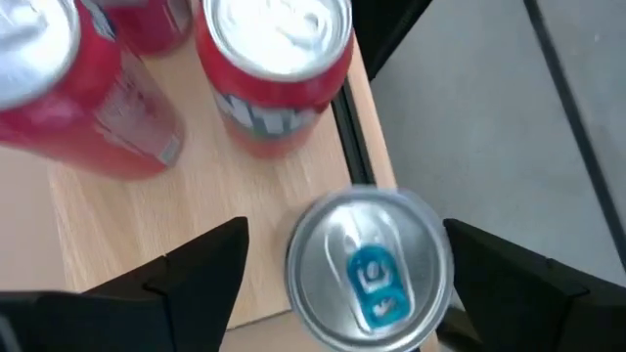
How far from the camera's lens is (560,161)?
4.141ft

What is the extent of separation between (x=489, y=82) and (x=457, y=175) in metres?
0.428

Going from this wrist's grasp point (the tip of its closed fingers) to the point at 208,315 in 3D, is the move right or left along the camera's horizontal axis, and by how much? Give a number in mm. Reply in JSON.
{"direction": "left", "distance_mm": 37}

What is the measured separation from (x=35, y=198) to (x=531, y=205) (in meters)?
1.420

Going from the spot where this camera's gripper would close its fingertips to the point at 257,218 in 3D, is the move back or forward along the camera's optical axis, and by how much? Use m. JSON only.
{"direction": "forward", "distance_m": 0.112}

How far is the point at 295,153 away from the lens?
0.232 m

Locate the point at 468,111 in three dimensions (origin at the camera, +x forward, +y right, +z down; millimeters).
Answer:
(1228, 589, -255)

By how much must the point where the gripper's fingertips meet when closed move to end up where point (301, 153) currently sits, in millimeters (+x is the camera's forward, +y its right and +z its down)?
(124, -22, -36)

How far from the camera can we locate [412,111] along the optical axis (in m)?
1.185

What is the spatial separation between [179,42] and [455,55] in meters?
1.294

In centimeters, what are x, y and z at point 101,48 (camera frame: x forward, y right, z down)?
(10.8, -7.4, -4.4)

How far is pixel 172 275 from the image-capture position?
0.065 meters

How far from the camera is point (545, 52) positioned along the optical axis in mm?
1352

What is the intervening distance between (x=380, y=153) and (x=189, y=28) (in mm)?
172

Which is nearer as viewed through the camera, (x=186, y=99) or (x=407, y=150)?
(x=186, y=99)

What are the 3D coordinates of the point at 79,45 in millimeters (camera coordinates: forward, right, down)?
(101, -76, -42)

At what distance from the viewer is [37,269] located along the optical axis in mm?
193

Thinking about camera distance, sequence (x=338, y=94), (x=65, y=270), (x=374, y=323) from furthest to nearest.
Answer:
1. (x=338, y=94)
2. (x=65, y=270)
3. (x=374, y=323)

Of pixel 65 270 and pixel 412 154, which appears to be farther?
pixel 412 154

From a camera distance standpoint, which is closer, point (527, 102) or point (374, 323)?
point (374, 323)

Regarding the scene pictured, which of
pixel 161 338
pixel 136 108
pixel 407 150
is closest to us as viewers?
pixel 161 338

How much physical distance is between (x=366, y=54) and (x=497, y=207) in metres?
0.758

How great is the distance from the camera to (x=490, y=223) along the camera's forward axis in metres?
1.156

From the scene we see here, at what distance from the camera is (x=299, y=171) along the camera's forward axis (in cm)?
23.1

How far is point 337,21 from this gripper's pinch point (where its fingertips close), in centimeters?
7.7

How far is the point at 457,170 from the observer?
117.4 centimetres

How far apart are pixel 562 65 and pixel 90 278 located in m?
1.761
